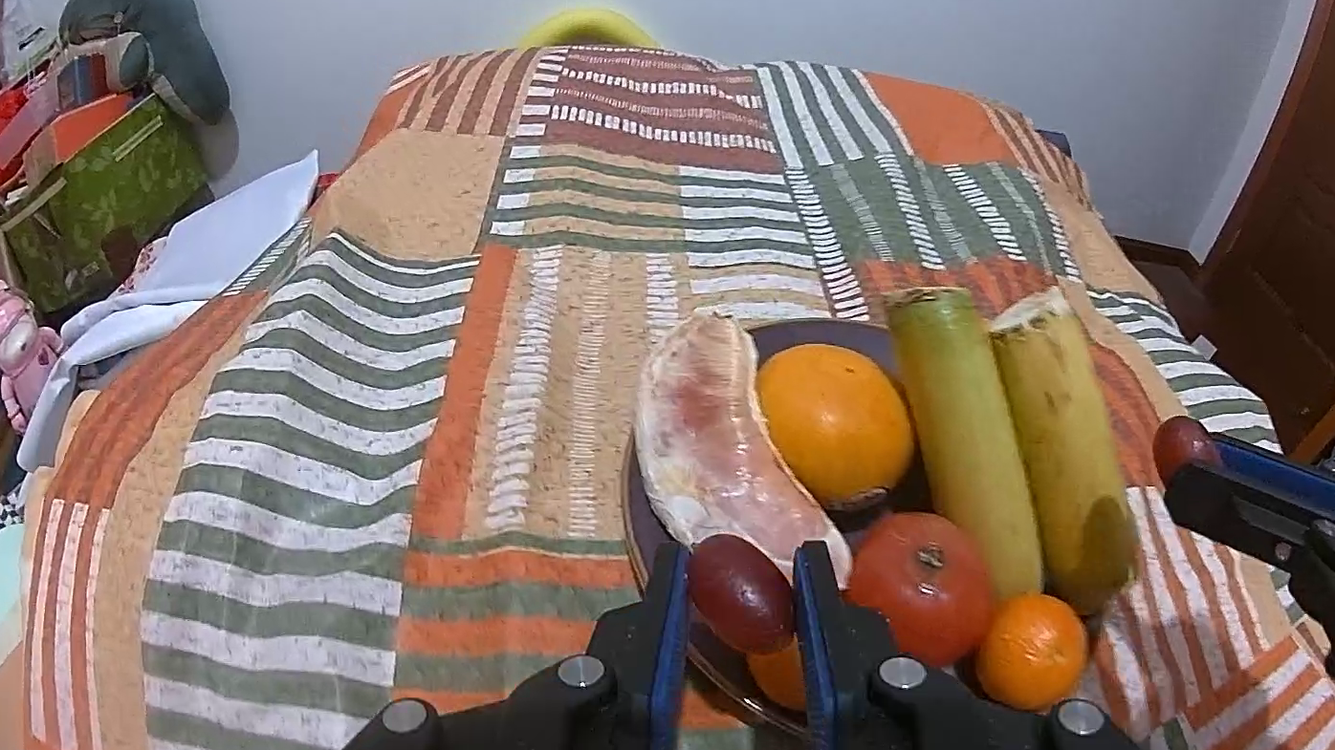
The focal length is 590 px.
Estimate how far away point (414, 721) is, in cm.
6.1
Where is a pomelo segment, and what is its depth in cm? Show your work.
Pixel: (720, 451)
Edge pixels: (650, 504), (775, 447)
Size in pixels = sqrt((775 - 650)^2 + (504 - 447)^2) = 137 px
True size ≈ 4.3 cm
Distance = focal length * true size / size in pixels = 590 * 4.3 / 137 = 18.5 cm
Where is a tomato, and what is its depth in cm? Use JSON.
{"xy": [921, 587], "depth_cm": 15.3}
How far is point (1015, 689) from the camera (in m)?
0.147
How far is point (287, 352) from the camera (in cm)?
19.5
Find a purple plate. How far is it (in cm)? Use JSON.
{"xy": [711, 664], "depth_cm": 15.3}
